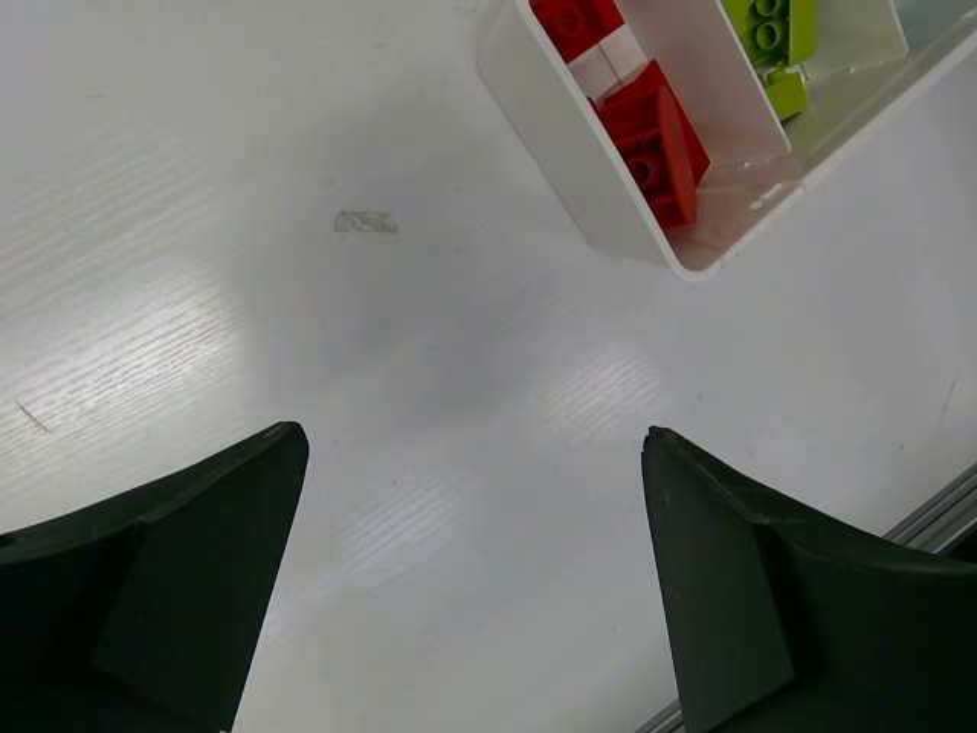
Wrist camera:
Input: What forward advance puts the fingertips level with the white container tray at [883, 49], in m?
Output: Still 0.228 m.
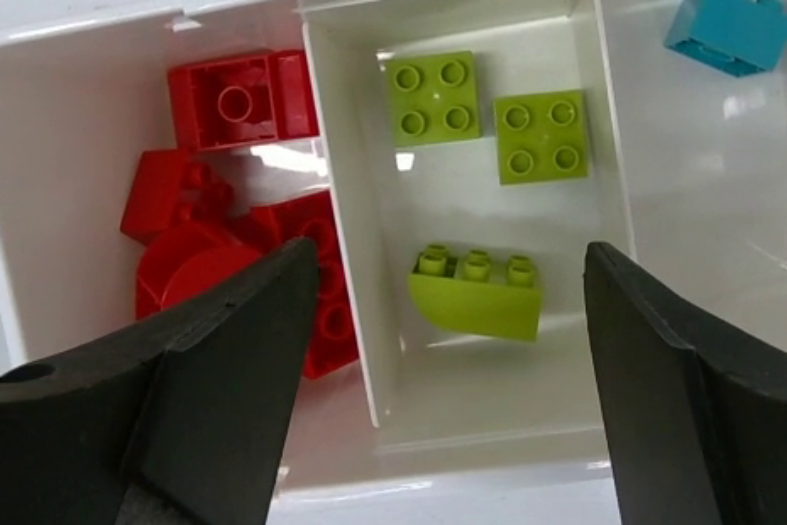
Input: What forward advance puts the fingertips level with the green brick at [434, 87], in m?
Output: Still 0.094 m.
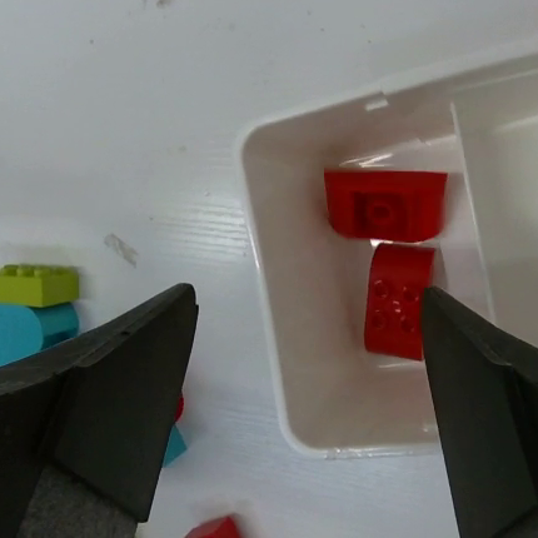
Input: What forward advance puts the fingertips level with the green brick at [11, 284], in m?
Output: Still 0.103 m.
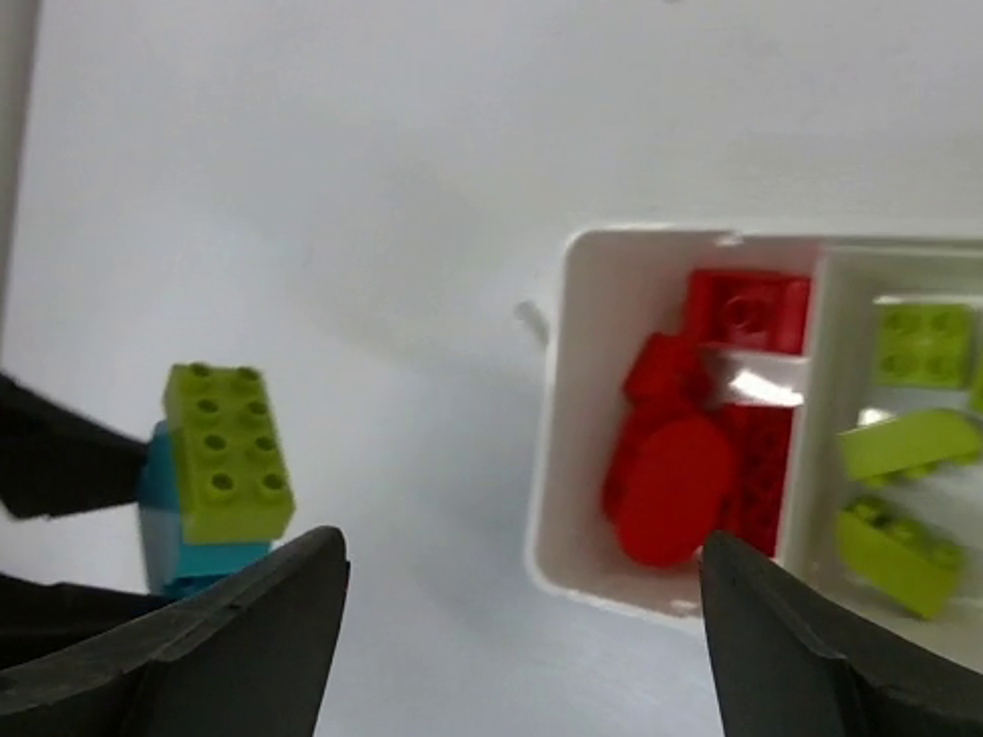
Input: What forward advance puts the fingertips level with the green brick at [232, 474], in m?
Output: Still 0.079 m.
